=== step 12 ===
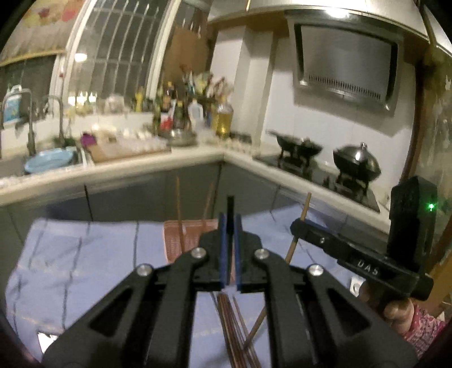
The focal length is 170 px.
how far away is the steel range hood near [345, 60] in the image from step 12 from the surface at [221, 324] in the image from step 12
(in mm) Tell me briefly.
About 1312 millimetres apart.
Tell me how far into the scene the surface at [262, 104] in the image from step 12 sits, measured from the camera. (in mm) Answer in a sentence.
That's 1269 millimetres.
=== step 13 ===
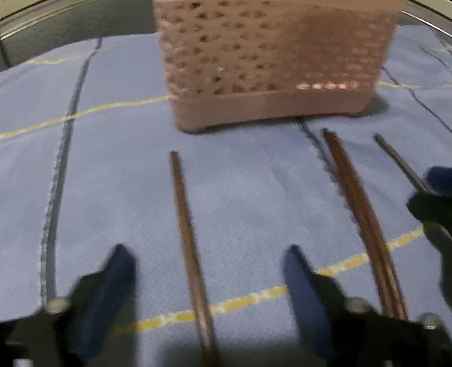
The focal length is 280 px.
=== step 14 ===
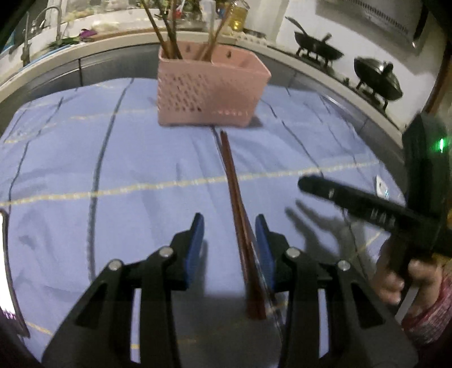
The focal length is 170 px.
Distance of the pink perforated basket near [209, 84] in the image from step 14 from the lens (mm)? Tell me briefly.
Close to 209 millimetres.
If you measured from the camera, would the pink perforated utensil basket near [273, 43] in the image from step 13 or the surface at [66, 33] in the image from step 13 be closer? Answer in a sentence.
That's the pink perforated utensil basket near [273, 43] in the image from step 13.
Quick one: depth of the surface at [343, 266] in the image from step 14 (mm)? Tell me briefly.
Somewhere near 61 millimetres.
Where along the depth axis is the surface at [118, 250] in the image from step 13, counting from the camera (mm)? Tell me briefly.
Depth: 108 millimetres.
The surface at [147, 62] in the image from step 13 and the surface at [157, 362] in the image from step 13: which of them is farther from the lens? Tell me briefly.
Farther: the surface at [147, 62] in the image from step 13
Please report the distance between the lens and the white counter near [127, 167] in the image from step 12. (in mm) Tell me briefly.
578 millimetres, roughly.
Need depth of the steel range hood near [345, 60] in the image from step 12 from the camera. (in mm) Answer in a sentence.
The steel range hood near [345, 60] in the image from step 12 sits about 693 millimetres away.
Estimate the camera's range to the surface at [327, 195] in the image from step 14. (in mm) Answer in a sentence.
I'd say 141 millimetres.
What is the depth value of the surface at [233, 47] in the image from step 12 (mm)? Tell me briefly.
Maybe 1111 millimetres.
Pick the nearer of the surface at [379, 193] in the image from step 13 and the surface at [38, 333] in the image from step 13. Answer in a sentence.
The surface at [38, 333] in the image from step 13 is closest.
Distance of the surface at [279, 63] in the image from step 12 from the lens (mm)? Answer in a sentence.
That's 1146 millimetres.
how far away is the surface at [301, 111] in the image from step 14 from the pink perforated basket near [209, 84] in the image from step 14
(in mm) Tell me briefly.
approx 321 millimetres
